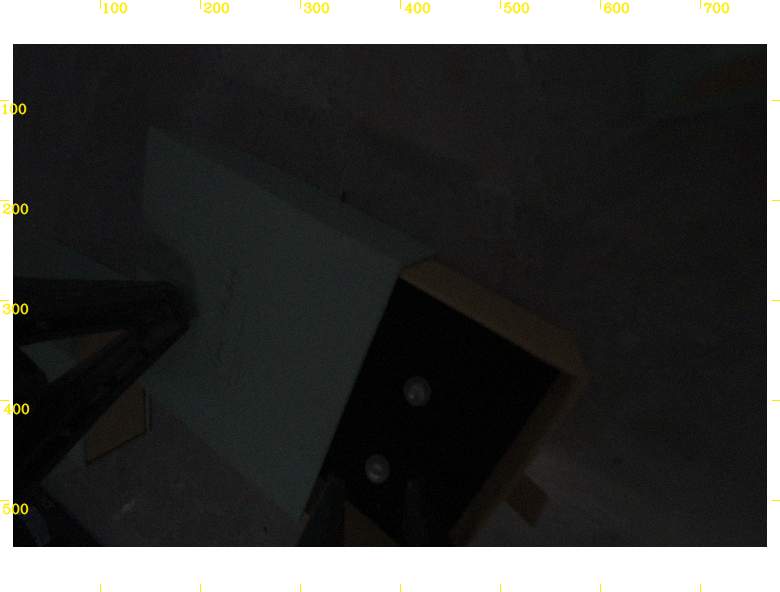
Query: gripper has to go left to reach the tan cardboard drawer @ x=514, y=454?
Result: no
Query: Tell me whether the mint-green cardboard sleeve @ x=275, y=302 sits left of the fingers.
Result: yes
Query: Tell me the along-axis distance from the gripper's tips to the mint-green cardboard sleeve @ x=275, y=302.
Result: 2.7 centimetres
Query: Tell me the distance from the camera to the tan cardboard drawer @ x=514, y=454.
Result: 8.5 centimetres
